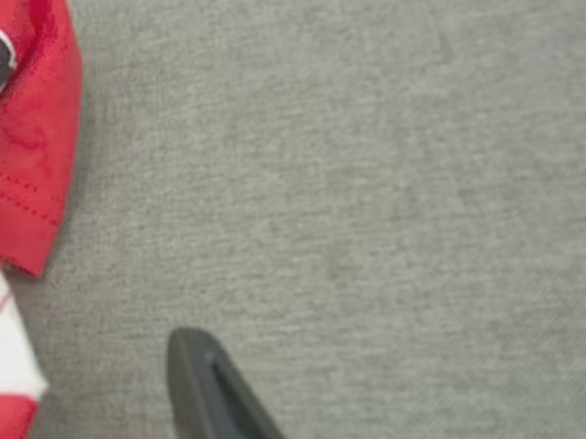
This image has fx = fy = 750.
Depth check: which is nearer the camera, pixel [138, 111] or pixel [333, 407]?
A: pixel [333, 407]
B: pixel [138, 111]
A
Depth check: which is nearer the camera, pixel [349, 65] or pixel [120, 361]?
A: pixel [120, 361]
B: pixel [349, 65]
A
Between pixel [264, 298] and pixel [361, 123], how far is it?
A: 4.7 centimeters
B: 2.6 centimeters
A
